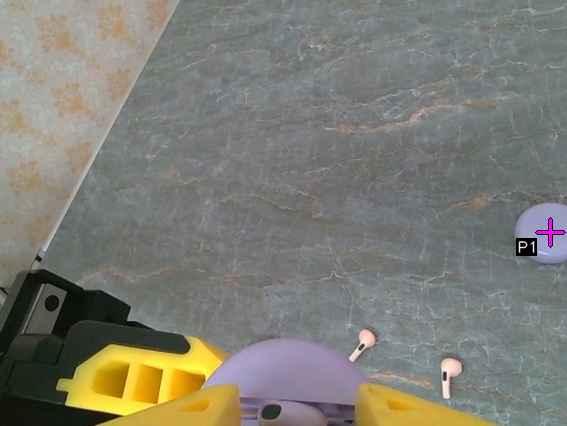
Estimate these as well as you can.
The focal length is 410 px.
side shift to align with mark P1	Right by 199mm.
